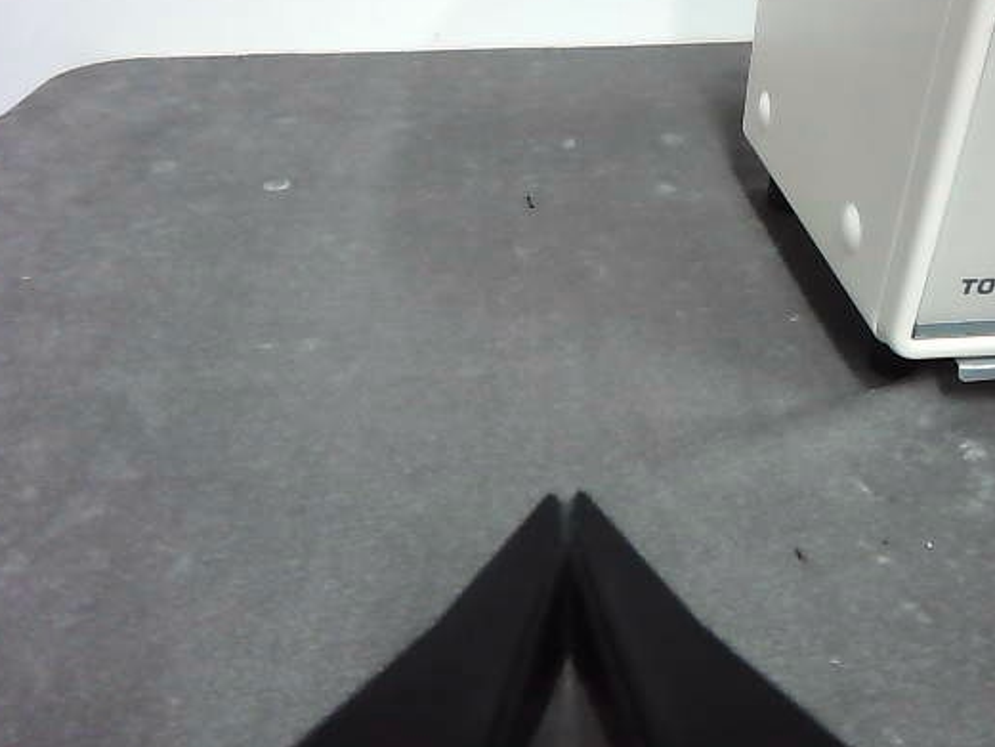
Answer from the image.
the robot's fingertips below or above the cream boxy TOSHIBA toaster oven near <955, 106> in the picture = Below.
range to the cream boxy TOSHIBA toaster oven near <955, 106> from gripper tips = 19.8 cm.
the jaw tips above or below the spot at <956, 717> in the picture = Above.
